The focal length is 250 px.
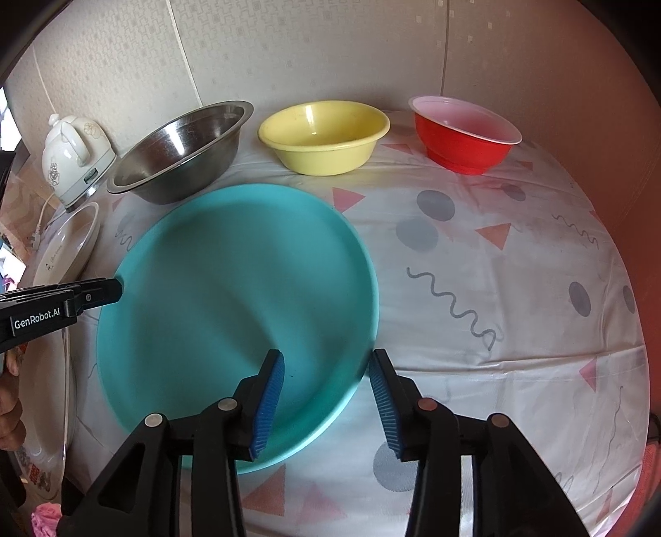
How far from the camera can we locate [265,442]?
0.073m

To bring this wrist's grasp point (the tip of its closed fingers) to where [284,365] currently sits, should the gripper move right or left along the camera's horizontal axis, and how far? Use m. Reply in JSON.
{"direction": "left", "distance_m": 0.021}

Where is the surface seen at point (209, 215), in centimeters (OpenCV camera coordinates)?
(-9.6, -6.1, 18.8)

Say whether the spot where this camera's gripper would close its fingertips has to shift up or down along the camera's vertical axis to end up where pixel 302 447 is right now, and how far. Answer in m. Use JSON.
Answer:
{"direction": "down", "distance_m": 0.034}

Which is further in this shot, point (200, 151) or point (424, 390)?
point (200, 151)

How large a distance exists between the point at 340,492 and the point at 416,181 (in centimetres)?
22.5

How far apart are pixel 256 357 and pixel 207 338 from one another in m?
0.035

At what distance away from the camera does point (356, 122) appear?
0.216 metres

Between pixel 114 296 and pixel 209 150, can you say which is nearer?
pixel 114 296

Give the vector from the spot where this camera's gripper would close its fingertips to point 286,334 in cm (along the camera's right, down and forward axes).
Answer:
(-2.2, -1.2, 0.6)

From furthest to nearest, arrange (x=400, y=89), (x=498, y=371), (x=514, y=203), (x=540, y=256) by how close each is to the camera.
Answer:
(x=400, y=89) > (x=514, y=203) > (x=540, y=256) > (x=498, y=371)

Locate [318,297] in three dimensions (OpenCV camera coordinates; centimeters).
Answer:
(-0.4, 0.5, 14.4)

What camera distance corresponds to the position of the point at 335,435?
109 millimetres

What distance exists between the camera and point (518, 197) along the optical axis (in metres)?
0.179

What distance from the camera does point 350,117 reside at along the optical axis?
0.712 feet

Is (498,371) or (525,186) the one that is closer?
(498,371)

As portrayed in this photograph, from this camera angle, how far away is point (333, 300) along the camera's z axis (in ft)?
0.463

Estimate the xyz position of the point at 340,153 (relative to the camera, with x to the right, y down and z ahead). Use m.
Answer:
(0.011, -0.101, 0.171)

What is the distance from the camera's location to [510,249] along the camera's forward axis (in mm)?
152

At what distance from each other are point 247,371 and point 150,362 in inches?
2.83

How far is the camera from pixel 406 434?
0.065 m

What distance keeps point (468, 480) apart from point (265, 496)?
0.103 m

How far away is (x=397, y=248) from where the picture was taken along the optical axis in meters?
0.159

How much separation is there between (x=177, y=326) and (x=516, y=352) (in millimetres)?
212

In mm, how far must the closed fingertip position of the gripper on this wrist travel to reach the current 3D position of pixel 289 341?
22

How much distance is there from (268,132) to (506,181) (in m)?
0.236

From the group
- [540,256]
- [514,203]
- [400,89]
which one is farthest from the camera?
[400,89]
